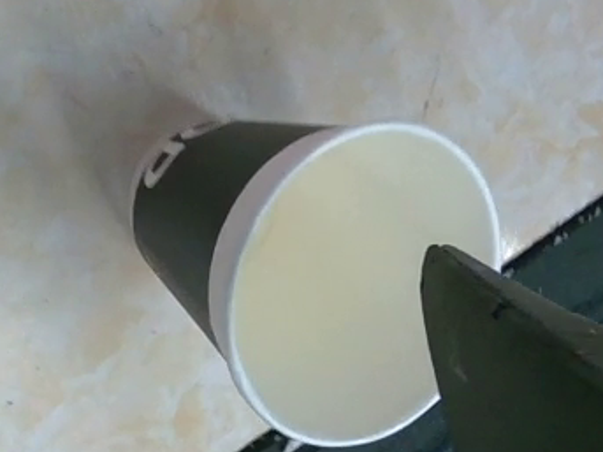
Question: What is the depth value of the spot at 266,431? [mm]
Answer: Roughly 340 millimeters

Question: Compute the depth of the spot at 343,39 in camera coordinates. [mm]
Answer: Roughly 312 millimeters

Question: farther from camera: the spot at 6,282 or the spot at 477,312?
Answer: The spot at 6,282

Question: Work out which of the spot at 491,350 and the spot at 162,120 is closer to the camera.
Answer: The spot at 491,350

